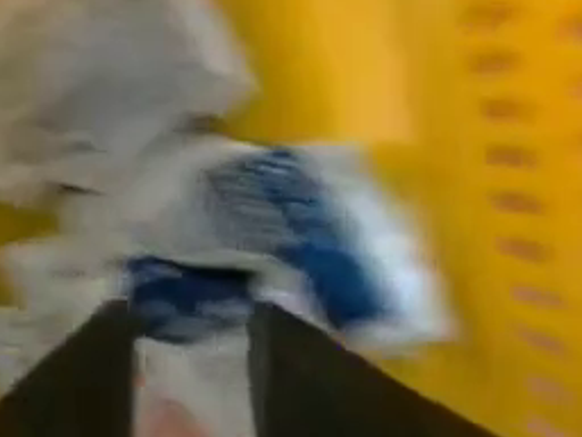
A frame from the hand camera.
Question: From the camera, how far is the spot at pixel <533, 5>?
(A) 184 mm (B) 56 mm (C) 101 mm (D) 31 mm
Answer: C

Question: distance camera the spot at pixel <310, 110>
(A) 126 mm (B) 227 mm
Answer: A

Question: How far is the spot at pixel <483, 78> to the spot at pixel <533, 5> (millimeters)?
Answer: 17 mm.

Question: Guess how far the spot at pixel <483, 78> is from the lens.
(A) 117 mm (B) 59 mm (C) 30 mm (D) 230 mm
Answer: A

Question: the depth at the spot at pixel <328, 58>?
(A) 126 mm (B) 226 mm (C) 405 mm
Answer: A

